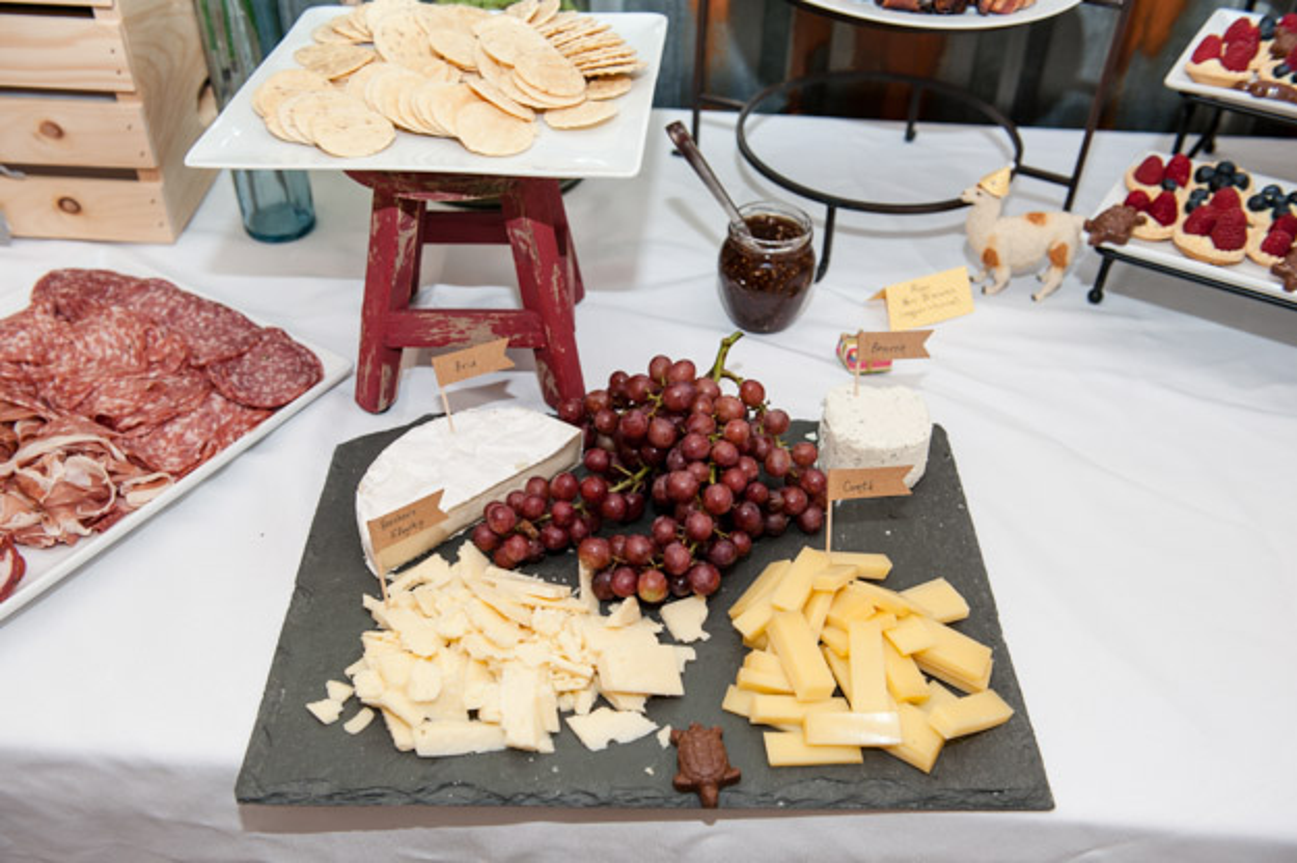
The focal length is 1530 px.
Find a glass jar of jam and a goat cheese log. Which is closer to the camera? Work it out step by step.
Glass jar of jam: at (766, 266), depth ≈ 98.6 cm
Goat cheese log: at (874, 430), depth ≈ 87.0 cm
Compare the depths: 87.0 < 98.6
Closer: goat cheese log
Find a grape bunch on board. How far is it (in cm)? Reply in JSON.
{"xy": [671, 474], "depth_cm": 83.4}
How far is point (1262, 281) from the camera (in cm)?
96.9
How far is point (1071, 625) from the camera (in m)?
0.85
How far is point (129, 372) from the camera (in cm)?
93.0
